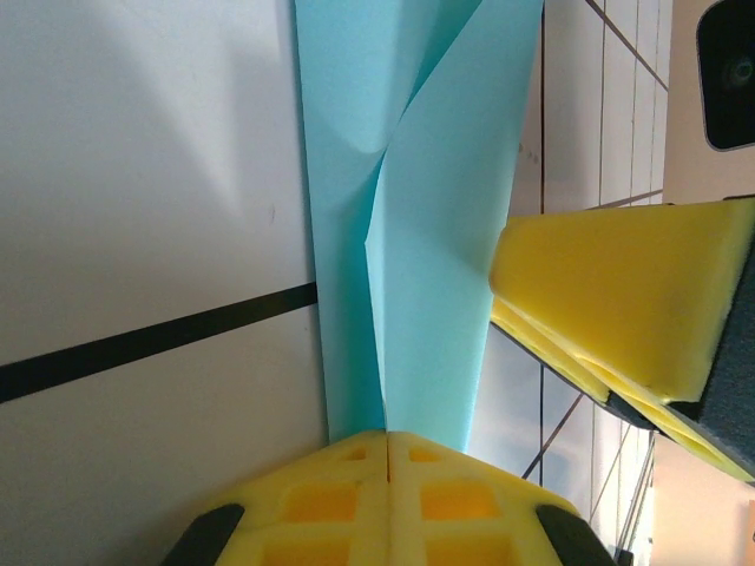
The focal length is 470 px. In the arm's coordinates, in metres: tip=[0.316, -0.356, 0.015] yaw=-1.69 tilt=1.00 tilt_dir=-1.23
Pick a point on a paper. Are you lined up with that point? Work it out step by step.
Paper: pixel (415, 85)
Where the gripper would land, going straight down: (351, 445)
Gap right in the image ≈ 0.008 m
Gap up in the image ≈ 0.075 m
Image right, in the arm's axes = (cos(yaw), sin(yaw)) = (cos(-1.69), sin(-1.69)) = (-0.119, -0.993)
Image up, in the arm's axes = (-sin(yaw), cos(yaw)) = (0.993, -0.119)
Move = gap right · image right + gap up · image up = 0.008 · (-0.119, -0.993) + 0.075 · (0.993, -0.119) = (0.074, -0.017) m
Goal = tip + move = (0.316, -0.356) + (0.074, -0.017) = (0.390, -0.373) m
Length of the move = √(0.074² + (-0.017)²) = 0.076 m
Lined up (within 0.02 m)? 0.076 ≥ 0.02, so no
